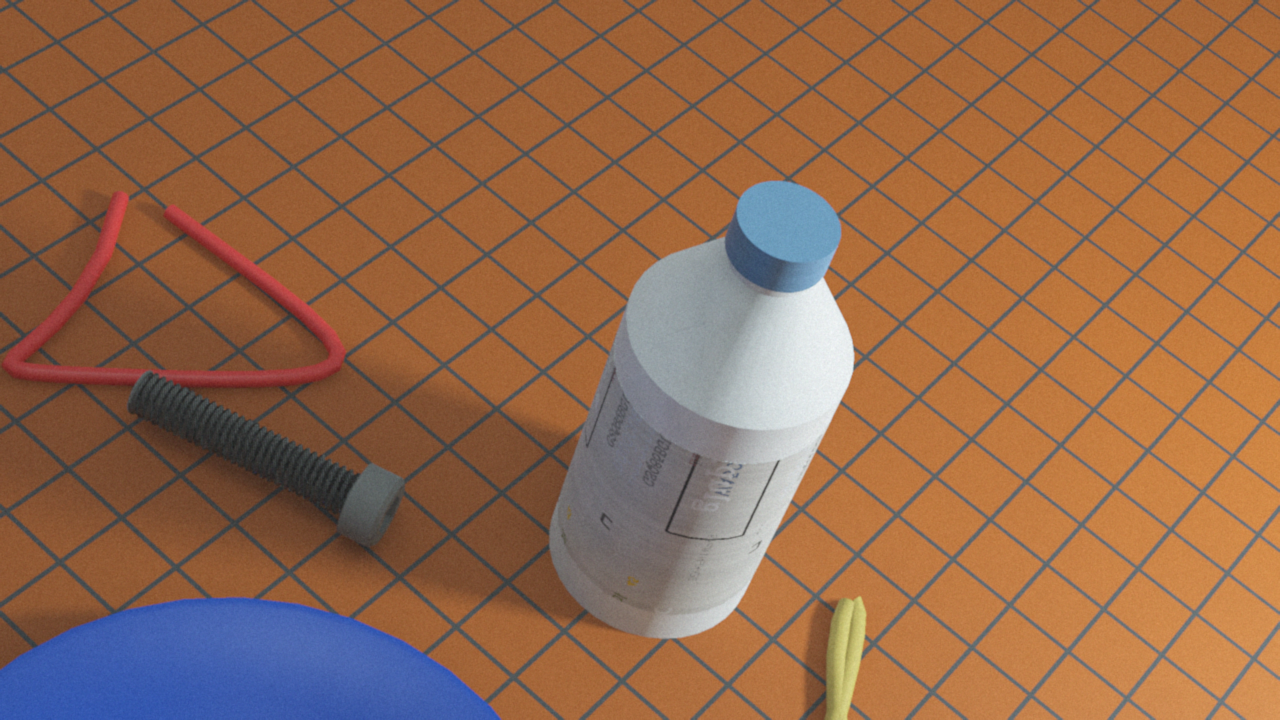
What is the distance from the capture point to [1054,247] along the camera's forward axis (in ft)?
2.78

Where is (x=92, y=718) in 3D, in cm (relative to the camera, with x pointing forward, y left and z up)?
(61.5, 15.9, -10.4)

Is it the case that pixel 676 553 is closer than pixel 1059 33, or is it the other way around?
pixel 676 553

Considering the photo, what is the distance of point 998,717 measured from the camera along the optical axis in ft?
2.30

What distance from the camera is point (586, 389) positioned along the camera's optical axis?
29.44 inches

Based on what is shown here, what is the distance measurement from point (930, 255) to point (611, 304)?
0.14 meters

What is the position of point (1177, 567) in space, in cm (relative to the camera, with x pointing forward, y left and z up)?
(75.9, -19.2, -7.4)

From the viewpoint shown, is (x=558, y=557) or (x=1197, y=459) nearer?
(x=558, y=557)

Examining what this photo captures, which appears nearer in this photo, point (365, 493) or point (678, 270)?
point (678, 270)

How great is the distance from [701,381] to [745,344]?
0.055 ft

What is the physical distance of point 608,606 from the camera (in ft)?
2.24

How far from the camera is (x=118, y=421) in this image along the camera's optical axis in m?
0.69

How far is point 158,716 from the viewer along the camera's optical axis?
623 millimetres

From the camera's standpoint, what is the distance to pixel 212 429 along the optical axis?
67.9 centimetres

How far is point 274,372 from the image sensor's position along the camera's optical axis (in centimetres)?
71.4

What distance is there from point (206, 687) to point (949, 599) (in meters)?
0.26

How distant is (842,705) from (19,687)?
0.836 ft

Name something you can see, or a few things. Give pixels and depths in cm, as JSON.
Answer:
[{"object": "bolt", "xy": [273, 457], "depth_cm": 67.8}]
